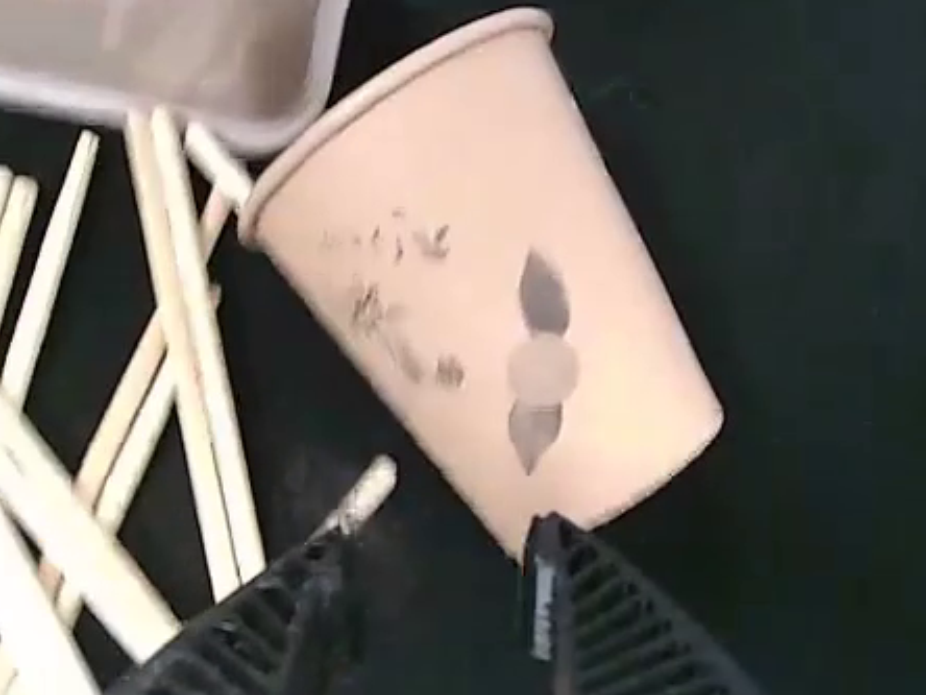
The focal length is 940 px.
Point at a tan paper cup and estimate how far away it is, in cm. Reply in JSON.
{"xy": [449, 224], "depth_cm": 16.5}
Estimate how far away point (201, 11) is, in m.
0.182
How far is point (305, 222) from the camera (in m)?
0.170
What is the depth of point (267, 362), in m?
0.224
